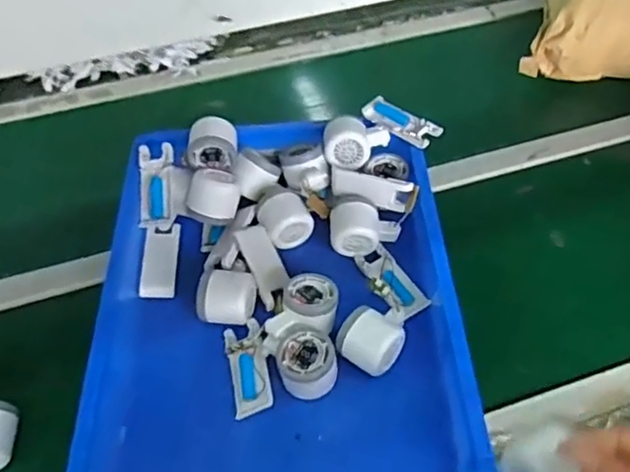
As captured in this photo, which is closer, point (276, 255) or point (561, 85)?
point (276, 255)

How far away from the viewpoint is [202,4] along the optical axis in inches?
8.62

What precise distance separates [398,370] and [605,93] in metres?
0.581

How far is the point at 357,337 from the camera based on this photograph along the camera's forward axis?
0.628 meters

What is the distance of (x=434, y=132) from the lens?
2.534 ft

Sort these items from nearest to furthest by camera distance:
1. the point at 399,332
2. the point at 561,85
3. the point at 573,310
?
the point at 399,332
the point at 573,310
the point at 561,85

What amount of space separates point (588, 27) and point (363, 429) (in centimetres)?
63.5

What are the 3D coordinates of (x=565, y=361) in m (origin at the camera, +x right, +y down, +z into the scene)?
(0.289, 0.145, 0.695)

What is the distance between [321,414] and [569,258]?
1.172 ft

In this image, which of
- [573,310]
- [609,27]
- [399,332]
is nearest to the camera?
[399,332]

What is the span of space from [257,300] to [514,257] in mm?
327

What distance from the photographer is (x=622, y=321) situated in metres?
0.676

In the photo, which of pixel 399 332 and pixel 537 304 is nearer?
pixel 399 332

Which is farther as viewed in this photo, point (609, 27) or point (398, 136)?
point (609, 27)

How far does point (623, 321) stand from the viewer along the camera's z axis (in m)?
0.675

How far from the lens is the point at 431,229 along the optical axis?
27.22 inches

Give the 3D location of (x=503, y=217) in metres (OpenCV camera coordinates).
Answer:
(0.247, -0.025, 0.795)

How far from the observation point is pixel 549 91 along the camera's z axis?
3.072 ft

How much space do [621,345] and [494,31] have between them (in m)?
0.590

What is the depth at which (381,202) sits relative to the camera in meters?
0.751

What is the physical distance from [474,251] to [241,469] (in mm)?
394

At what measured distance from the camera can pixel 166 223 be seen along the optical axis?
0.783 m

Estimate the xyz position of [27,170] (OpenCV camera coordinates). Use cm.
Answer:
(-40.1, -9.2, 90.1)
